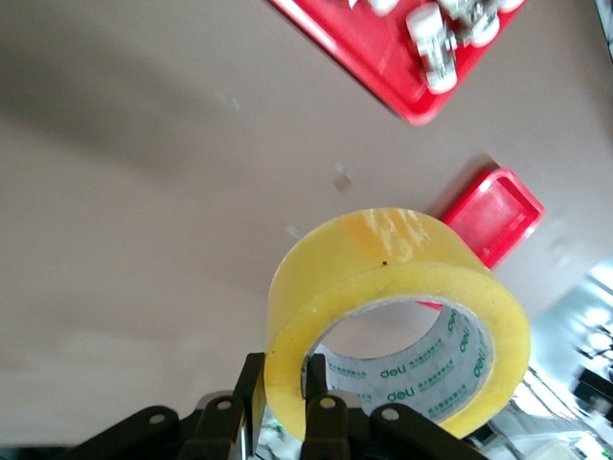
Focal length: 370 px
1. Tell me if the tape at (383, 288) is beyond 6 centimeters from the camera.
yes
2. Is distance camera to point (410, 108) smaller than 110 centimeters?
yes
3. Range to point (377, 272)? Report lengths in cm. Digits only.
13.1
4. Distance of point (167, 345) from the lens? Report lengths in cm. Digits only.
66.3
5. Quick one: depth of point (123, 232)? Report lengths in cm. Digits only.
50.3
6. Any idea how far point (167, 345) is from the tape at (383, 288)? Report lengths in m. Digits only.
0.625
